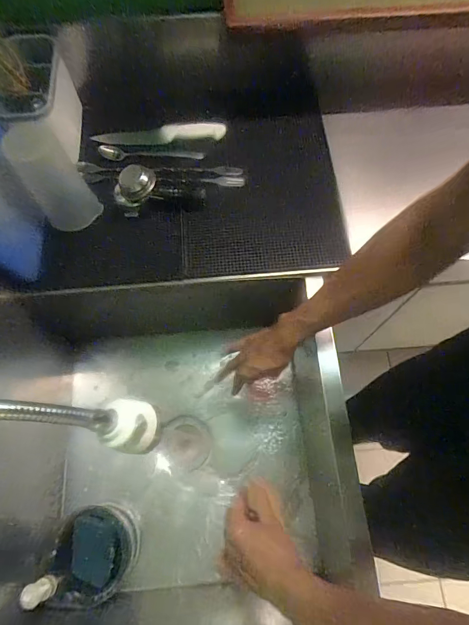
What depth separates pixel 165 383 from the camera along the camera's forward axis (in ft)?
2.736

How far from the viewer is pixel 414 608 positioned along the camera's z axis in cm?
37.3

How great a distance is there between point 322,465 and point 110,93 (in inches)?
35.96

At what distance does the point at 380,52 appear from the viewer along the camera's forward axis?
0.671 m

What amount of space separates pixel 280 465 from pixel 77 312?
0.541 metres

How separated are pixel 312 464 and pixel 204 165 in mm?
638

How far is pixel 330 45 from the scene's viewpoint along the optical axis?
63.4cm

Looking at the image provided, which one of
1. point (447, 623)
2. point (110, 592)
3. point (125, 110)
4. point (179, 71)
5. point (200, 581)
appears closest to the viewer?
point (447, 623)

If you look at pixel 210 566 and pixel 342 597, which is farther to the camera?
pixel 210 566

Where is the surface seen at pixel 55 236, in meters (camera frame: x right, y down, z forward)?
(-0.324, -0.137, 0.679)

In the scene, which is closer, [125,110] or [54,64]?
[54,64]

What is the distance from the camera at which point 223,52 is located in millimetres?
758

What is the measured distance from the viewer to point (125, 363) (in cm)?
87.5

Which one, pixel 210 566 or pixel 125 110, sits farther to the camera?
pixel 125 110

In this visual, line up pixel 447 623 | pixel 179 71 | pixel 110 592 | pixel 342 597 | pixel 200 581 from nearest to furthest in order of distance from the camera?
pixel 447 623 < pixel 342 597 < pixel 110 592 < pixel 200 581 < pixel 179 71

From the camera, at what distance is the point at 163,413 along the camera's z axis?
2.666 ft

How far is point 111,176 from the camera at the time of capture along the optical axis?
0.720m

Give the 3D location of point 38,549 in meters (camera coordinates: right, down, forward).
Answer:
(-0.352, 0.428, 0.675)

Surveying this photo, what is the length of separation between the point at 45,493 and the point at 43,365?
0.831 ft

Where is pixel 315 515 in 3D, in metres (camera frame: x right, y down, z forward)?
(0.161, 0.400, 0.740)

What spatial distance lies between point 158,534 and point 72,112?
872 millimetres

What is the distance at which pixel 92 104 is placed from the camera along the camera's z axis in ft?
2.715

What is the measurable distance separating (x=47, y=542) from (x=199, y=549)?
28.3cm
